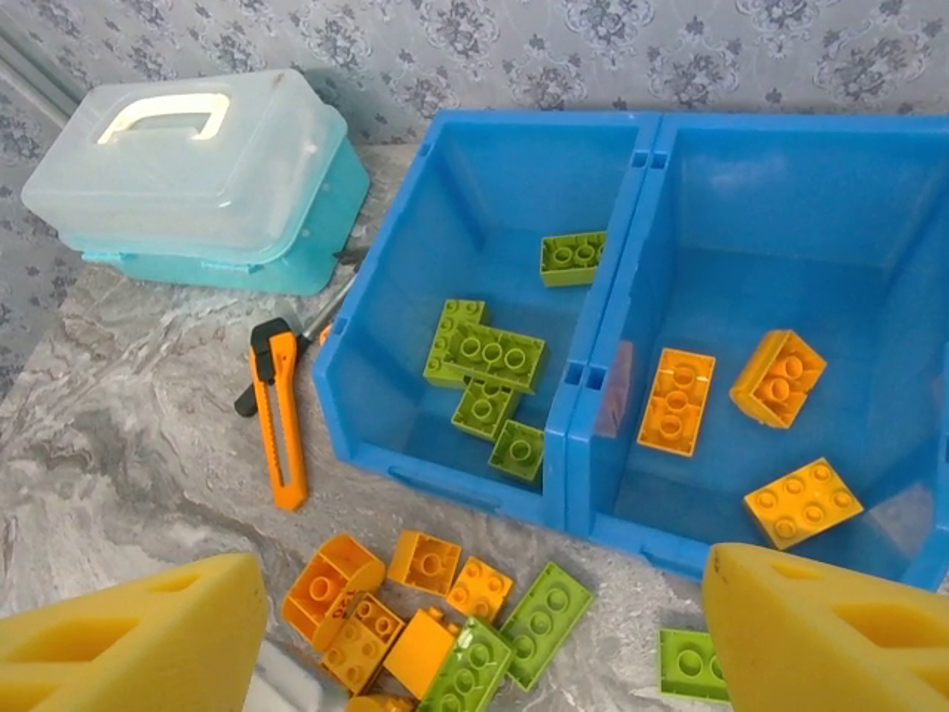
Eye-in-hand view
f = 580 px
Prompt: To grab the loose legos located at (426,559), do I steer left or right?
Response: left

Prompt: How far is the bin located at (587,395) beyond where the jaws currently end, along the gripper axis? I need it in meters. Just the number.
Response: 0.171

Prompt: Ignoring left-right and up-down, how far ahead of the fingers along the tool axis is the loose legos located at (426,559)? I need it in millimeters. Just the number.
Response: 205

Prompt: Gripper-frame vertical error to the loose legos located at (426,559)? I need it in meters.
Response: down by 0.198

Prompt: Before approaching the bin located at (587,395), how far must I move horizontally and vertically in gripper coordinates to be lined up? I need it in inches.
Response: right by 2.1, down by 2.4

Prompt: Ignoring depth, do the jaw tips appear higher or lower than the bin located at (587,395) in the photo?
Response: lower

